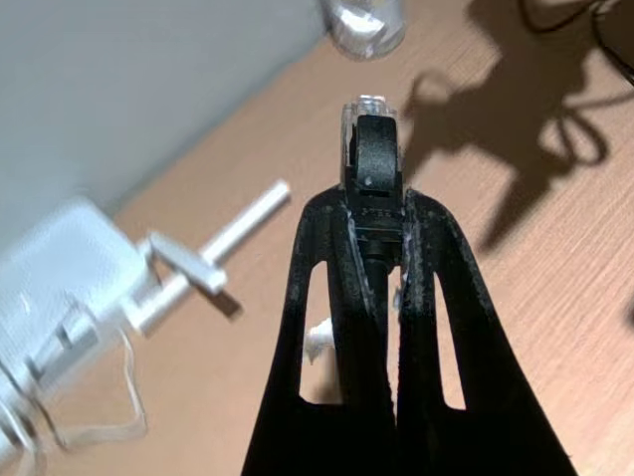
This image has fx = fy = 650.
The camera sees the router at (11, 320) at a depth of 52.5 cm.
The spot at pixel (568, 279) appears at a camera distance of 46.8 cm.
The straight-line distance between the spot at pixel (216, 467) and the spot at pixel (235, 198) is 24.3 cm.
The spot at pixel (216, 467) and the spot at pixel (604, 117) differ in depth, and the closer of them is the spot at pixel (216, 467).
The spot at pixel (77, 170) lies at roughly 58.3 cm from the camera.
